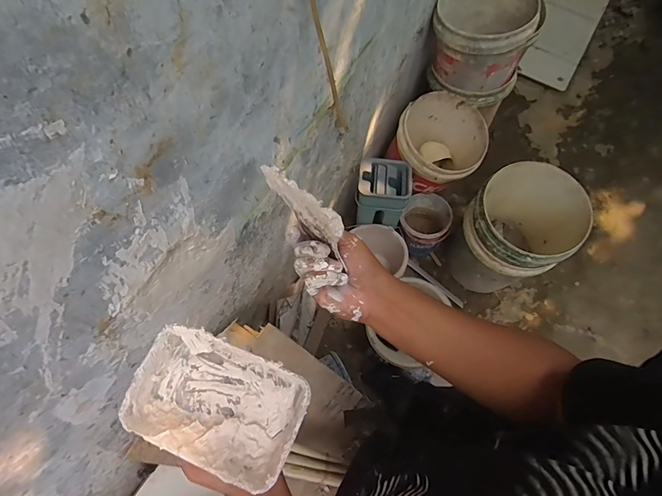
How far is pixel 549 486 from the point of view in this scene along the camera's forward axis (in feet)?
0.822

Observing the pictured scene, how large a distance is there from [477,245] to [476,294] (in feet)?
1.386

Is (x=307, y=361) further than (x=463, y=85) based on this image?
No

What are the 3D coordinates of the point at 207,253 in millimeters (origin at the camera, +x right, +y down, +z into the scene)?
(-236, 11, 730)

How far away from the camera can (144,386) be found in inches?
15.84

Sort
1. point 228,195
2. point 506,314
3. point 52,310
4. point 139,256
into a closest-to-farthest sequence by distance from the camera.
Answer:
1. point 52,310
2. point 139,256
3. point 228,195
4. point 506,314

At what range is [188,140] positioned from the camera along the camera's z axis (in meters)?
0.522

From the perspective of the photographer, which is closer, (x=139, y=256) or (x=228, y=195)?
(x=139, y=256)

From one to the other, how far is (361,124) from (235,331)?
74.7 centimetres

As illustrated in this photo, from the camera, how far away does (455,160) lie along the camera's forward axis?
1.575 m

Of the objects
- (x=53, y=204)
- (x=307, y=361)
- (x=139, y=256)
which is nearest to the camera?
(x=53, y=204)

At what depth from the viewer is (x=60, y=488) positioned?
0.667 meters

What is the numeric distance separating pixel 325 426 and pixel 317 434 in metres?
0.038

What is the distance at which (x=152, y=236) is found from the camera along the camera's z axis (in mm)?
554

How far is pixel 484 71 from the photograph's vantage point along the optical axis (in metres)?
1.315

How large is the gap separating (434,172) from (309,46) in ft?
2.407

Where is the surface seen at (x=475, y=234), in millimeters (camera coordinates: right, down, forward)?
(456, -44, 1208)

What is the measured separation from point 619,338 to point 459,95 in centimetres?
114.6

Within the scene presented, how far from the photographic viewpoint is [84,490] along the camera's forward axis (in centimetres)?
74.7

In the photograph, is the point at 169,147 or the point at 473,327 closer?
the point at 473,327

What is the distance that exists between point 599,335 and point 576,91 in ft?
4.162

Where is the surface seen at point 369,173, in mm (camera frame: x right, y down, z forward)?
(131, -256, 1316)

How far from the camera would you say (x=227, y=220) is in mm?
733
